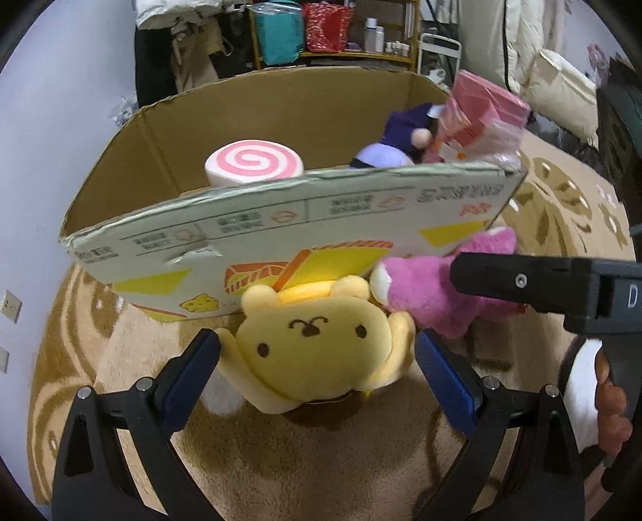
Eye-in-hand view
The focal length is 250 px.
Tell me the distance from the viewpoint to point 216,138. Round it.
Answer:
Around 19 cm
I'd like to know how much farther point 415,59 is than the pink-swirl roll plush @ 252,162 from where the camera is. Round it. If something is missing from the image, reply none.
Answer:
Around 56 cm
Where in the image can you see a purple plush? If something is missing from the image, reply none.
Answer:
405,128
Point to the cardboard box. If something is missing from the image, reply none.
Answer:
281,192
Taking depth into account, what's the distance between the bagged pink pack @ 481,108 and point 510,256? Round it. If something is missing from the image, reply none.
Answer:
Around 7 cm
